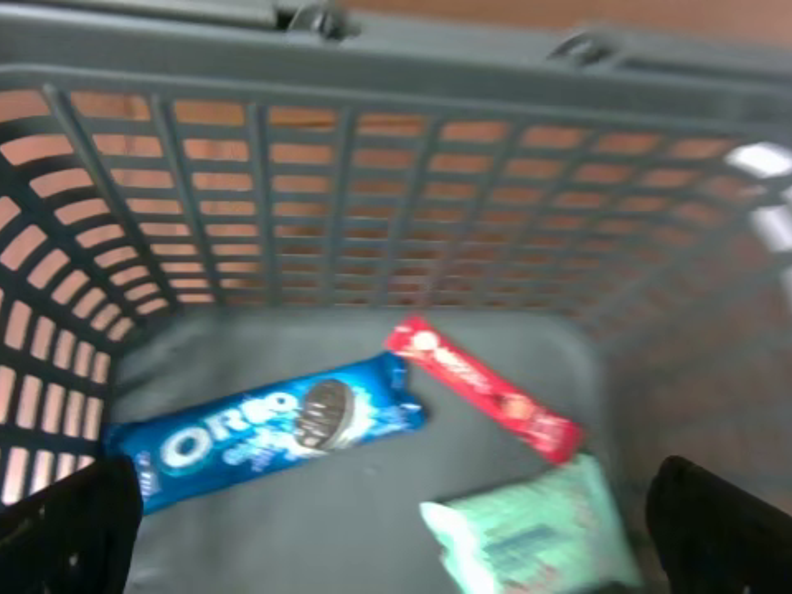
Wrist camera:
1. From which side should air be blown at the grey basket at pixel <141, 162> to move it away from the photo's middle, left or right?
right
2. The grey basket at pixel <141, 162> would end up on which side, left or right, if the picture were turned through 360°?
left
